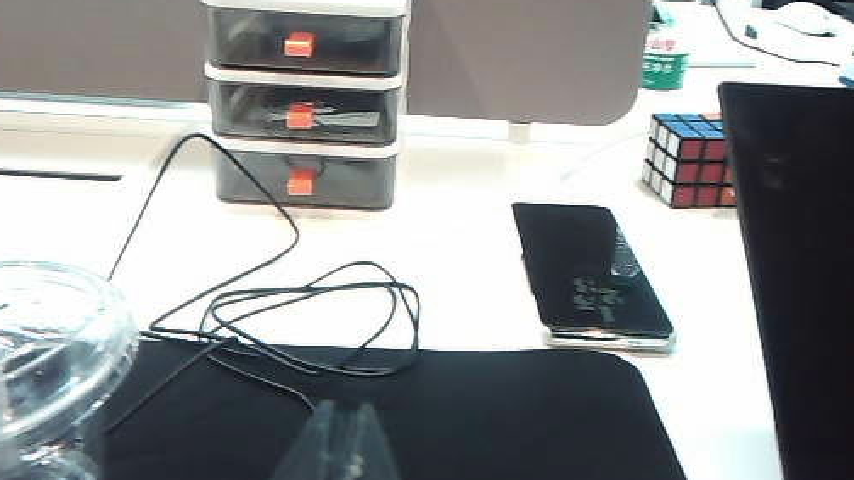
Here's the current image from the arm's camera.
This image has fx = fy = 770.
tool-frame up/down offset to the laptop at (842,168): 110 mm down
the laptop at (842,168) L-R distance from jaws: 192 mm right
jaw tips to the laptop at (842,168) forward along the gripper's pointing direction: 228 mm
